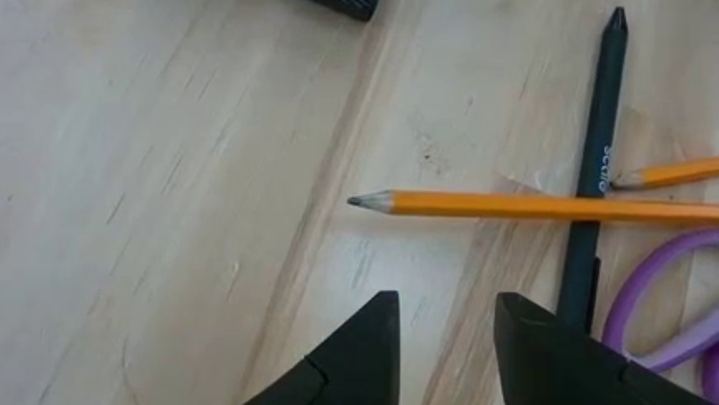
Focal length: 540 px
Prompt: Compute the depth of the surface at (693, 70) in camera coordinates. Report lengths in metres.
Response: About 0.22 m

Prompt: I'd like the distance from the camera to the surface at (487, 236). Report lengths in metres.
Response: About 0.18 m

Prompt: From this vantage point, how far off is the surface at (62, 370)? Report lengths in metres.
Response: About 0.15 m

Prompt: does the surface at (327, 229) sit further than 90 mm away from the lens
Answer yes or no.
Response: Yes

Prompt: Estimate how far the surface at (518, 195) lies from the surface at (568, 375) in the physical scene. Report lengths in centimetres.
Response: About 13 cm

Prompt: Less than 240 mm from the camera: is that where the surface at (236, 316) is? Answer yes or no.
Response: Yes

